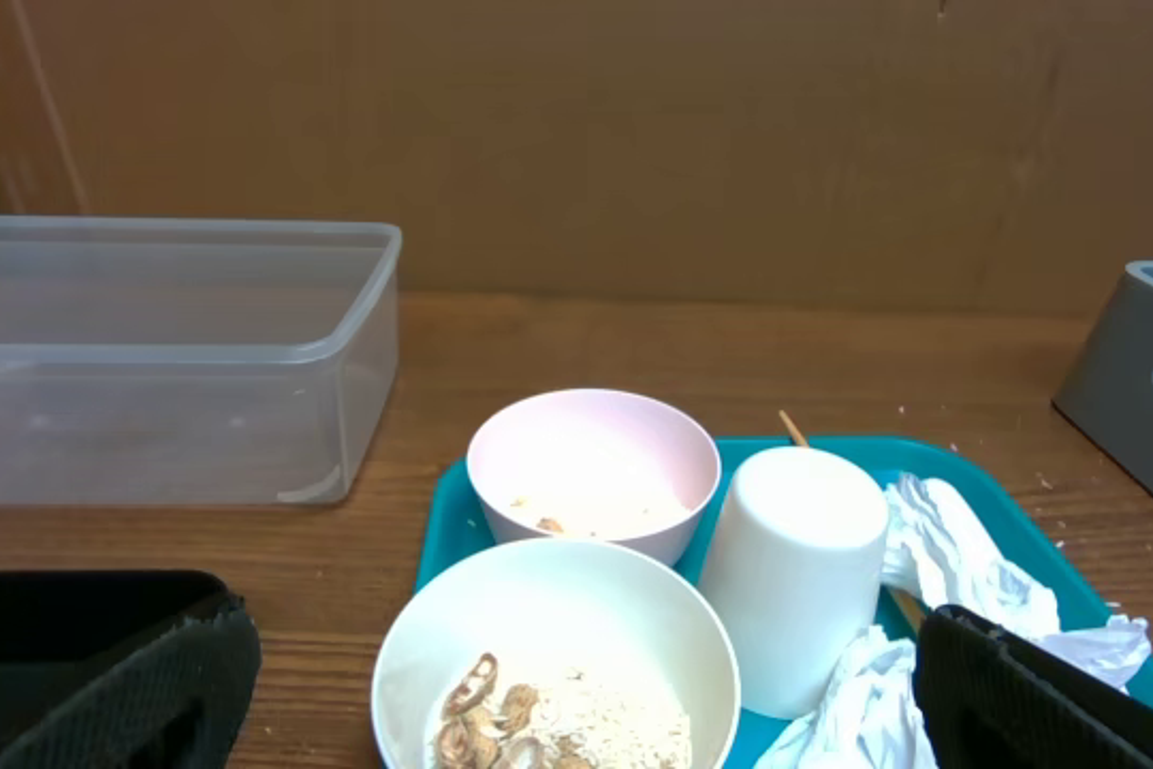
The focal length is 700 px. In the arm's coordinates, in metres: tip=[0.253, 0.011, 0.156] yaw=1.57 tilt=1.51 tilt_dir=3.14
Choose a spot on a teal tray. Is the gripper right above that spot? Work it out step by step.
Teal tray: pixel (889, 458)
Going straight down, the gripper lands: below the picture
Gap right in the picture ≈ 0.180 m
Gap up in the picture ≈ 0.260 m
Picture right, in the arm's axes = (cos(yaw), sin(yaw)) = (cos(1.57), sin(1.57)) = (0.001, 1.000)
Picture up, in the arm's axes = (-sin(yaw), cos(yaw)) = (-1.000, 0.001)
Move = gap right * picture right + gap up * picture up = 0.180 * (0.001, 1.000) + 0.260 * (-1.000, 0.001) = (-0.260, 0.180) m
Target = tip + move = (0.253, 0.011) + (-0.260, 0.180) = (-0.007, 0.191) m
Length of the move = sqrt((-0.260)^2 + 0.180^2) = 0.316 m
Lined up (within 0.02 m)? 0.316 >= 0.02, so no
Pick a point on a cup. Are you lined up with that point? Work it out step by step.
Cup: pixel (788, 586)
Going straight down, the gripper lands: below the picture
Gap right in the picture ≈ 0.074 m
Gap up in the picture ≈ 0.107 m
Picture right, in the arm's axes = (cos(yaw), sin(yaw)) = (cos(1.57), sin(1.57)) = (0.001, 1.000)
Picture up, in the arm's axes = (-sin(yaw), cos(yaw)) = (-1.000, 0.001)
Move = gap right * picture right + gap up * picture up = 0.074 * (0.001, 1.000) + 0.107 * (-1.000, 0.001) = (-0.107, 0.074) m
Target = tip + move = (0.253, 0.011) + (-0.107, 0.074) = (0.146, 0.085) m
Length of the move = sqrt((-0.107)^2 + 0.074^2) = 0.130 m
Lined up (within 0.02 m)? 0.130 >= 0.02, so no
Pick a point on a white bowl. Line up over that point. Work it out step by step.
White bowl: pixel (551, 601)
Going straight down, the gripper lands: below the picture
Gap right in the picture ≈ -0.008 m
Gap up in the picture ≈ 0.131 m
Picture right, in the arm's axes = (cos(yaw), sin(yaw)) = (cos(1.57), sin(1.57)) = (0.001, 1.000)
Picture up, in the arm's axes = (-sin(yaw), cos(yaw)) = (-1.000, 0.001)
Move = gap right * picture right + gap up * picture up = -0.008 * (0.001, 1.000) + 0.131 * (-1.000, 0.001) = (-0.131, -0.008) m
Target = tip + move = (0.253, 0.011) + (-0.131, -0.008) = (0.122, 0.003) m
Length of the move = sqrt((-0.131)^2 + (-0.008)^2) = 0.131 m
Lined up before the move (within 0.02 m)? 0.131 >= 0.02, so no
